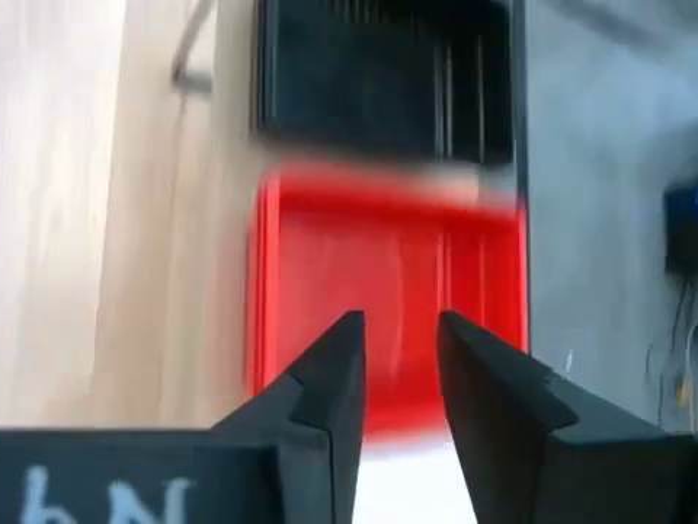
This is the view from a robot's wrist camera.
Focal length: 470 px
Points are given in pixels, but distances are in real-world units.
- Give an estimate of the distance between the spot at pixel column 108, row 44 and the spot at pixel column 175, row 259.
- 0.174 m
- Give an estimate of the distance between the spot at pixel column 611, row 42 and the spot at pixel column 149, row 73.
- 2.327 m
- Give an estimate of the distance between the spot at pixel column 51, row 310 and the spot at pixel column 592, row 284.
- 1.914 m
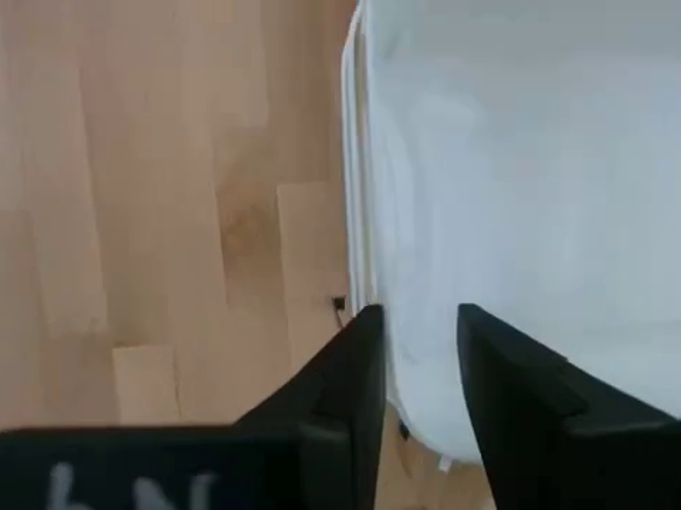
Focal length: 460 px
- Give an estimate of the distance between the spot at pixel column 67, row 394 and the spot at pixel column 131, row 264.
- 0.116 m
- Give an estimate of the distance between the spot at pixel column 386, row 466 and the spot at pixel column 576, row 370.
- 0.316 m
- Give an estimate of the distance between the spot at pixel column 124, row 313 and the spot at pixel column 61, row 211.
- 0.091 m
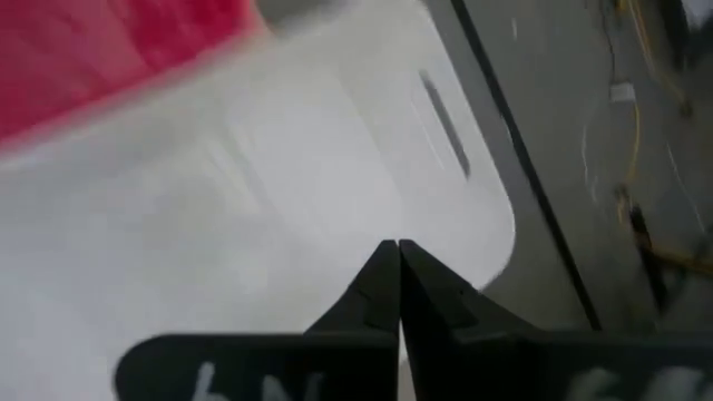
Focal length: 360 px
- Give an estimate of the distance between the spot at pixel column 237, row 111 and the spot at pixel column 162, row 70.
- 0.066 m
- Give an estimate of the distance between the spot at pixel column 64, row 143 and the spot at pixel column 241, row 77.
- 0.144 m
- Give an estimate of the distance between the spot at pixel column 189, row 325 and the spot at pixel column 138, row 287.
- 0.053 m
